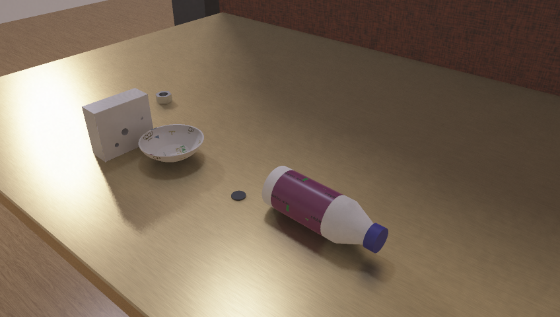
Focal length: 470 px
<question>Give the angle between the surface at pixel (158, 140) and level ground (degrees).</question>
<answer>40°.</answer>
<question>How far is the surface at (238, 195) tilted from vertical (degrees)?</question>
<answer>89°.</answer>
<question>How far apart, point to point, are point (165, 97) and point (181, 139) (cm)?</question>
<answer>16 centimetres.</answer>
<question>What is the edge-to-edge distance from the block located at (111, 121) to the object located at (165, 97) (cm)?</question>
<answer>11 centimetres.</answer>
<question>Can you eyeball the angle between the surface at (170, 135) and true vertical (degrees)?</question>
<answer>46°.</answer>
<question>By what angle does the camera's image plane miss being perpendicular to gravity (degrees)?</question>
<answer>58°.</answer>
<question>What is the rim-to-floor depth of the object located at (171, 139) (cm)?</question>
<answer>2 centimetres.</answer>
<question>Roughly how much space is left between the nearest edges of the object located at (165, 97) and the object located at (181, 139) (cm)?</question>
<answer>14 centimetres.</answer>
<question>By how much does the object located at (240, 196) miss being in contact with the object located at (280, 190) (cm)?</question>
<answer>4 centimetres.</answer>
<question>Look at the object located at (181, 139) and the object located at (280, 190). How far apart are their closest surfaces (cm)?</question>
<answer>14 centimetres.</answer>
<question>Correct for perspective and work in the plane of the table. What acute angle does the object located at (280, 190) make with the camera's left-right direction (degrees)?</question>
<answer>42°.</answer>
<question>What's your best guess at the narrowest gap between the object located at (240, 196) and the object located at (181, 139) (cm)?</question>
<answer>9 centimetres.</answer>
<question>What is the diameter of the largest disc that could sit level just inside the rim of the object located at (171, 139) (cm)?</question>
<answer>9 centimetres.</answer>
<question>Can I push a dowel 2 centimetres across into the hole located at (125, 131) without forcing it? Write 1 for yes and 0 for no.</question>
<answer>0</answer>
